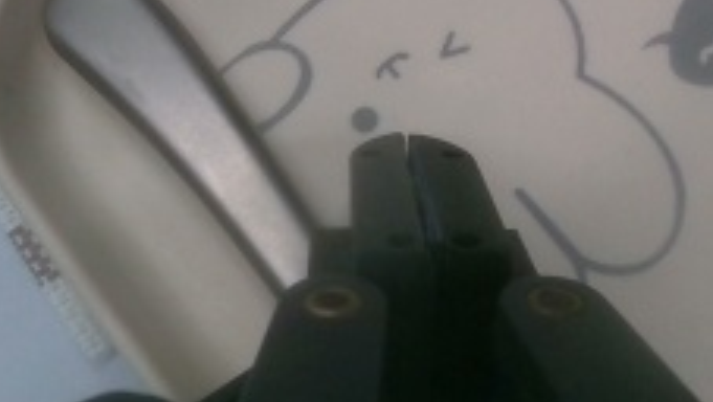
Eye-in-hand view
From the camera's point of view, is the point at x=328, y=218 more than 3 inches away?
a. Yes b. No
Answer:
a
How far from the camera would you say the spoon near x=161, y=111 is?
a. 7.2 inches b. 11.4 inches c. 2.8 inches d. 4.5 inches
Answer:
d
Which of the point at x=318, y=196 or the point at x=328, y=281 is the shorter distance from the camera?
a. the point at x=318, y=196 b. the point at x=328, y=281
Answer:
b
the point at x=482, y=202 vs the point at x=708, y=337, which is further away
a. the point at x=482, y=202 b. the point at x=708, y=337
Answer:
b
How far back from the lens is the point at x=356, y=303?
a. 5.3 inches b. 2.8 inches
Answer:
b
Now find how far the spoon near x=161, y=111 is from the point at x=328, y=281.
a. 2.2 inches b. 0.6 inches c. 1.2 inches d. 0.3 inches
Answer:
a
